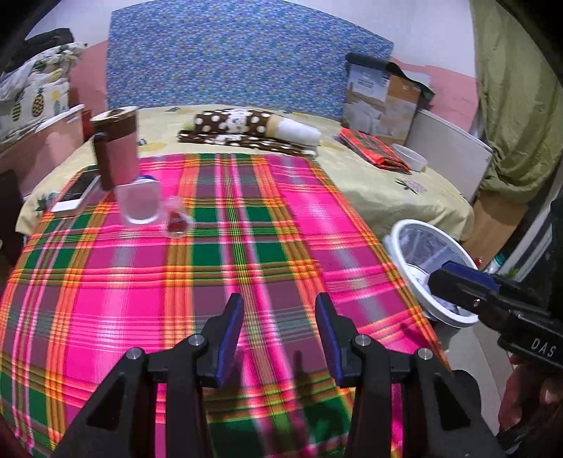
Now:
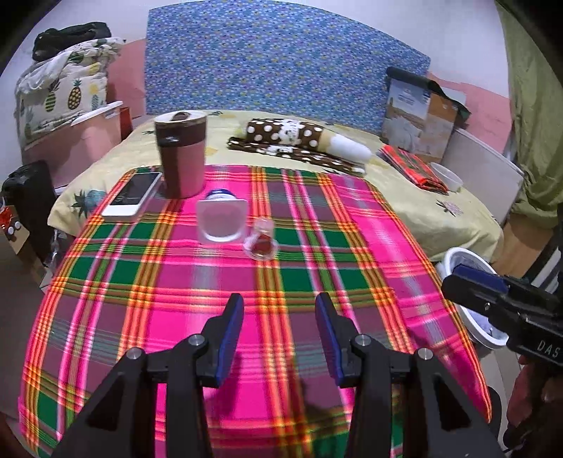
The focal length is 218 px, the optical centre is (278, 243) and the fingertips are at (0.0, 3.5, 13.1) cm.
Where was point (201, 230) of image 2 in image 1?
[125, 215]
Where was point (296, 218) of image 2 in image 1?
[219, 197]
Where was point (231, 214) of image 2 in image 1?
[148, 197]
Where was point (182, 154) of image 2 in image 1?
[113, 147]
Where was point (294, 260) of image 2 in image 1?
[208, 236]
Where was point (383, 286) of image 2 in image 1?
[306, 259]
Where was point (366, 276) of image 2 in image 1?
[286, 249]
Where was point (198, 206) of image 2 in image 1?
[120, 192]
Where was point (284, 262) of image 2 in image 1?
[198, 238]
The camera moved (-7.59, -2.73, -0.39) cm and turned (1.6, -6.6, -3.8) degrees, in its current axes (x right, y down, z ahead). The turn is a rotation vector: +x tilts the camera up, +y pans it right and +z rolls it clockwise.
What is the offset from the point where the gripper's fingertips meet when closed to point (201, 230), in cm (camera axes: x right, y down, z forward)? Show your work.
Same point in image 1: (125, 215)
Lens distortion: too large to triangulate
Estimated depth ≈ 25.5 cm
Right of the camera ≈ -9.4 cm
Down from the camera ≈ -1.5 cm
From the fingertips = (right, down, depth) - fingertips = (-9.4, -1.5, 25.5) - (0.0, 3.5, 13.1) = (-9.4, -5.0, 12.4) cm
Is that point where the fingertips would close? no
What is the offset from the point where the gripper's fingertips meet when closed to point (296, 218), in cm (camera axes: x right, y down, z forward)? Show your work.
Same point in image 1: (219, 197)
Lens distortion: small
Without the rotation = (219, 197) rotated by (-1.6, 6.6, 3.8) degrees = (248, 201)
Parallax in x = 248 - 296 = -48 px
Pixels from centre = 248 - 278 = -30 px
Depth = (focal length * move right - pixels from centre * move ahead) / parallax = (218 * (-7.59) - (-30) * (-0.39)) / (-48) = (-1654.62 - 11.7) / (-48) = -1666.32 / (-48) = 34.7 cm
Right of the camera = (x - centre x) * depth / focal length = (296 - 278) * 34.7 / 218 = 2.9 cm
Down from the camera = (y - centre y) * depth / focal length = (218 - 243) * 34.7 / 218 = -4.0 cm
From the fingertips = (right, down, depth) - fingertips = (2.9, -4.0, 34.7) - (0.0, 3.5, 13.1) = (2.9, -7.5, 21.6) cm
Is that point where the fingertips would close? no
